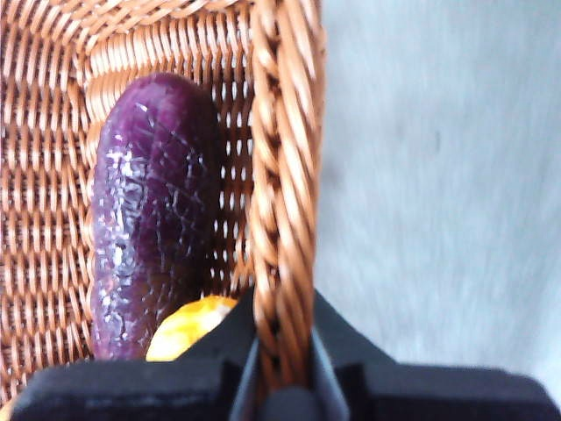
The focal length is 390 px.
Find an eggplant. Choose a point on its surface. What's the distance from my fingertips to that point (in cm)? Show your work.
Where the fingertips would meet: pixel (287, 285), depth: about 13.4 cm
Eggplant: pixel (153, 211), depth: about 15.3 cm
Ahead = object depth - fingertip depth = 15.3 - 13.4 = 1.9 cm
Right of the fingertips: about -5.1 cm
Down from the fingertips: about -2.5 cm
Straight-line distance = sqrt(ahead^2 + right^2 + down^2) = sqrt(1.9^2 + (-5.1)^2 + (-2.5)^2) = 6.0 cm
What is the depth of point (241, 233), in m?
0.175
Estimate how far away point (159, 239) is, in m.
0.155
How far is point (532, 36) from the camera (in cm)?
22.9
